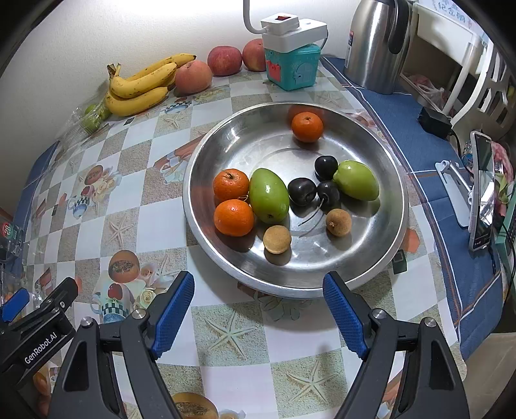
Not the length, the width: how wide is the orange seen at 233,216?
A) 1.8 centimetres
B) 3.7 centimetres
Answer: B)
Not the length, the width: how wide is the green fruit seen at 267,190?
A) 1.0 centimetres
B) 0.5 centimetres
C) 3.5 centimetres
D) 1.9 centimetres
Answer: C)
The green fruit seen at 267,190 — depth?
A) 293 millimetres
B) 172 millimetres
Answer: B)
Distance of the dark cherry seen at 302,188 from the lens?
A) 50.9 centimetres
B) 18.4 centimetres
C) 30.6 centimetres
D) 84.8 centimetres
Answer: B)
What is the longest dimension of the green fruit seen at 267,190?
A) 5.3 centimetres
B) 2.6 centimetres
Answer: A)
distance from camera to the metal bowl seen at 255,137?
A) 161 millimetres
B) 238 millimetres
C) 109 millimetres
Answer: B)
